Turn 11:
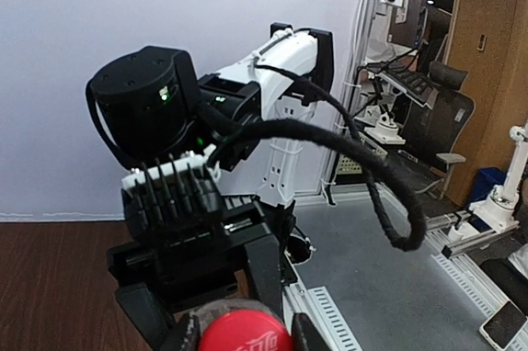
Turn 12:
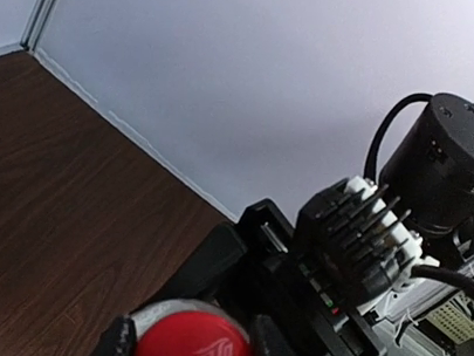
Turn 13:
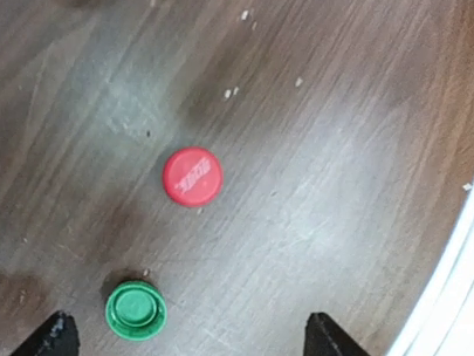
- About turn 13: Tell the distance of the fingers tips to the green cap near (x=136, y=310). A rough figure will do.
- 0.11 metres.
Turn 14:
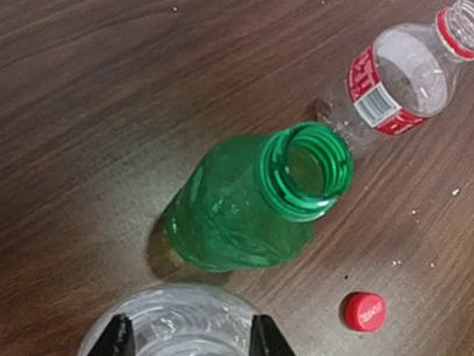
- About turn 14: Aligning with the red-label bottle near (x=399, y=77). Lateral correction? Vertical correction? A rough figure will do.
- Right: 0.12 metres / up: 0.03 metres.
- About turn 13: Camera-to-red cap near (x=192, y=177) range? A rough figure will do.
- 0.19 metres.
